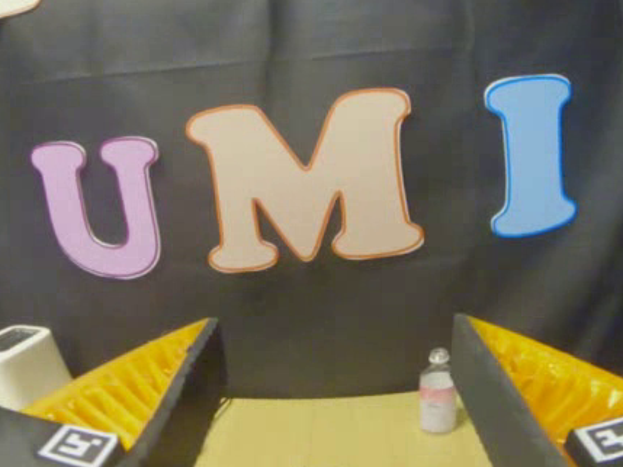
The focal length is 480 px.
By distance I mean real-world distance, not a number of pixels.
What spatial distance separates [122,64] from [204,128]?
0.214m

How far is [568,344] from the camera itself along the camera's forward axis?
833 millimetres

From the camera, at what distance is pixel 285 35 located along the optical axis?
72.8 cm

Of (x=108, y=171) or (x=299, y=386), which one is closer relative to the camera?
(x=108, y=171)

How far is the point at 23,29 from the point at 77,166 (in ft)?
1.221

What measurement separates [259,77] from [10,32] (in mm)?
584

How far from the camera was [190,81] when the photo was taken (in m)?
0.753

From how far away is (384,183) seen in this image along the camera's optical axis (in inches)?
30.54

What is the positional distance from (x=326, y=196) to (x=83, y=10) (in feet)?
2.066

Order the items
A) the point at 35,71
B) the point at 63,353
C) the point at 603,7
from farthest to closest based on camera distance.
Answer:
the point at 63,353 > the point at 35,71 > the point at 603,7

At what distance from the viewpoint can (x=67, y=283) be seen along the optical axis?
847 mm

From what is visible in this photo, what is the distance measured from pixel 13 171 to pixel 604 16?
1246 mm

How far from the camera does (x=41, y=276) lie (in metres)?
0.851

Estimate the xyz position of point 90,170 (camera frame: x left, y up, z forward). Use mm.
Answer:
(410, 113, 790)

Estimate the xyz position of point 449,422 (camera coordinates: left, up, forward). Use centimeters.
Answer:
(-21.7, -37.2, 70.2)

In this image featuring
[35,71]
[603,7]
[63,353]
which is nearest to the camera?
[603,7]

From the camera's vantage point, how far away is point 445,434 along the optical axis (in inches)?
28.48

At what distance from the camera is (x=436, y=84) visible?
73.3cm

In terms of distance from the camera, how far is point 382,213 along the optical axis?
78.9cm

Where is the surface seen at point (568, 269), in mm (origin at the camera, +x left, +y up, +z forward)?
(-480, -100, 792)

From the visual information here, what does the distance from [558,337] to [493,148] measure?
45.8cm

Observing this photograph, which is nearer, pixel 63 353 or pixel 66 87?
pixel 66 87
